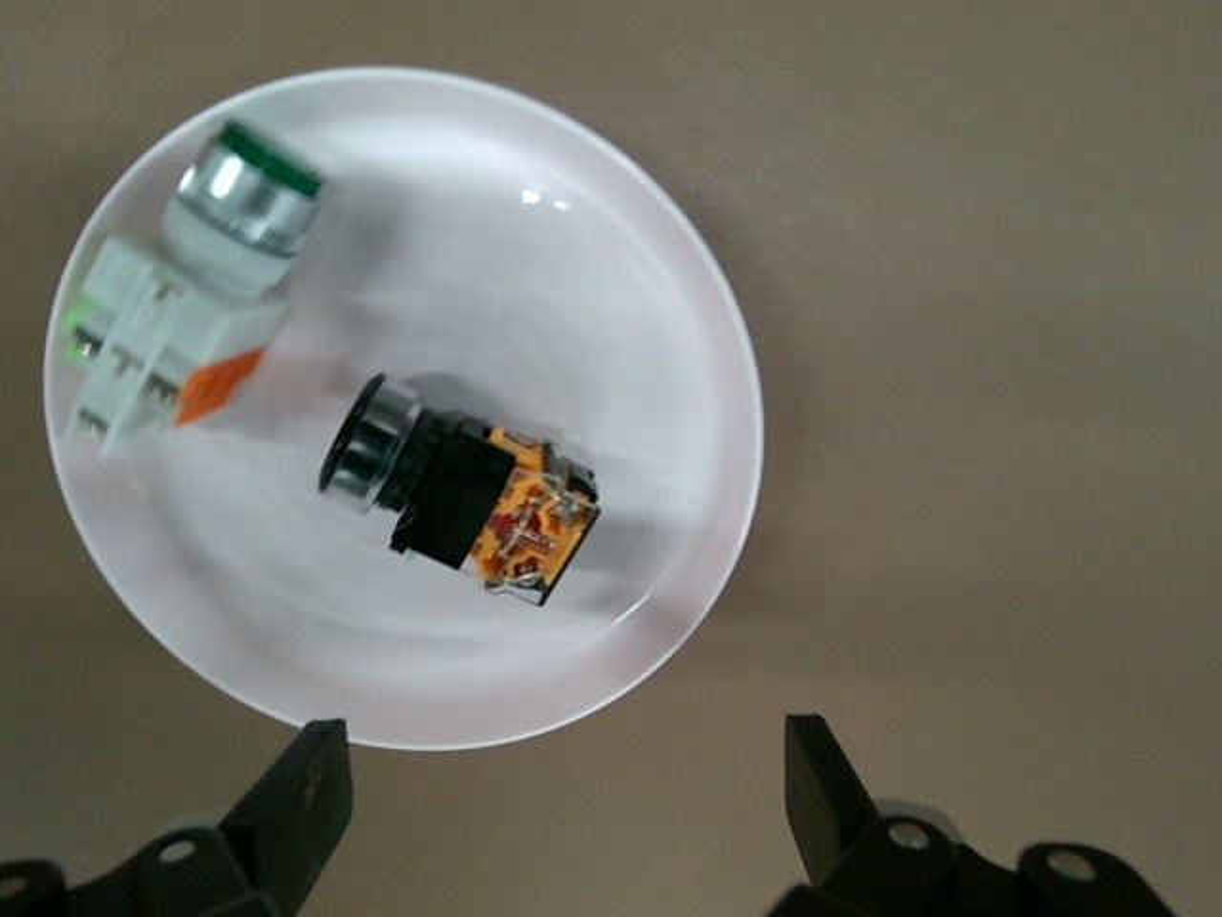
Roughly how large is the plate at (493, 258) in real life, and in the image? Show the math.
True size ≈ 18.1 cm
Opposite edges: (46, 408), (760, 408)
Size in pixels = 760 − 46 = 714 px
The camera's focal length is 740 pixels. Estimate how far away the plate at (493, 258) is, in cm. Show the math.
Distance = focal length × true size ÷ size in pixels = 740 × 18.1 ÷ 714 = 18.8 cm
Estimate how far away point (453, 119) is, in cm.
17.4
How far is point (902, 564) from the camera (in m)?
0.226
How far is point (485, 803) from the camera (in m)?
0.249
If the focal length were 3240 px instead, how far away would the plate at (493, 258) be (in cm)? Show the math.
Distance = focal length × true size ÷ size in pixels = 3240 × 18.1 ÷ 714 = 82.1 cm
